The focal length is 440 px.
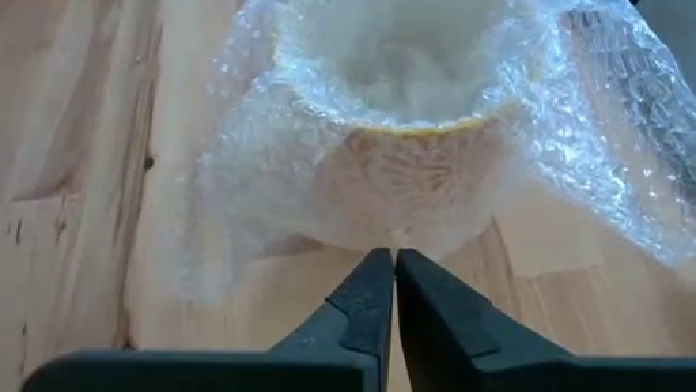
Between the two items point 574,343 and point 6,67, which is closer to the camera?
point 574,343

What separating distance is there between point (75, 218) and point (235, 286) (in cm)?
10.5

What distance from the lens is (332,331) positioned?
65 mm

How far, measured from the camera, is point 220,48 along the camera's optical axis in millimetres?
309

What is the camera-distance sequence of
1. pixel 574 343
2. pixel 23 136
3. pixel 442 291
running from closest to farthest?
pixel 442 291
pixel 574 343
pixel 23 136

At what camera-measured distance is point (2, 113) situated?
0.955 feet

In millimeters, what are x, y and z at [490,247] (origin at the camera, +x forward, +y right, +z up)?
(221, 72, -26)

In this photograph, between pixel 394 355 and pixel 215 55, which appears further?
pixel 215 55

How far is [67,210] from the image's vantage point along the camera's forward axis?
0.248m

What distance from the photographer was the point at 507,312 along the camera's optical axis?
8.04 inches

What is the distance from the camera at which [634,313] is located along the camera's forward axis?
0.200 metres

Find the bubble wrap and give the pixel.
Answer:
(609,106)

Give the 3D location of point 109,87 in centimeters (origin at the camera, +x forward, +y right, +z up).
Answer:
(29.8, -16.1, 7.3)

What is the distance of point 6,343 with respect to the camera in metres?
0.211

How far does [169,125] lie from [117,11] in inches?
5.37

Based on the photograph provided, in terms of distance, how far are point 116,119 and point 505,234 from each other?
246 mm

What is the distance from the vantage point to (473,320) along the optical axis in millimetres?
69

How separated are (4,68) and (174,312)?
9.49 inches
